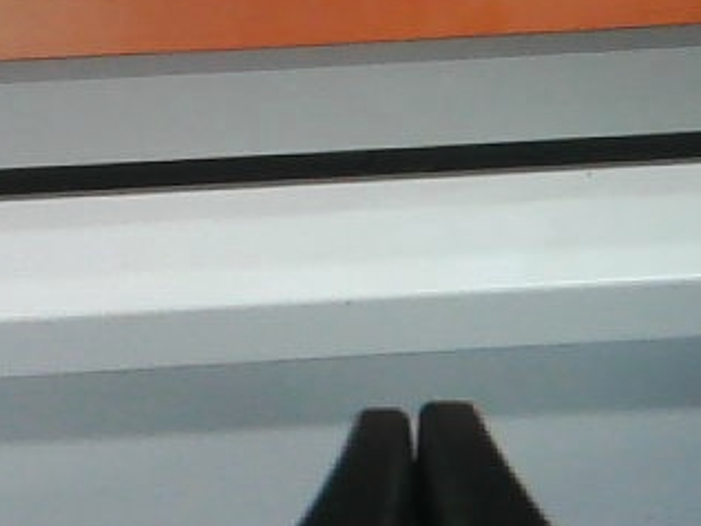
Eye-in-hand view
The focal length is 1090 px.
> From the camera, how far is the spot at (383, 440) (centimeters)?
10.6
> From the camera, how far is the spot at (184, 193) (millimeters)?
339
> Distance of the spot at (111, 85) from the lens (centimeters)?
32.6
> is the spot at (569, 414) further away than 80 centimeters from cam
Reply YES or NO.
NO
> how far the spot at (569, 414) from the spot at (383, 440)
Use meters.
0.225
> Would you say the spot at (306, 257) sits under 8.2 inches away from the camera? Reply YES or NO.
NO
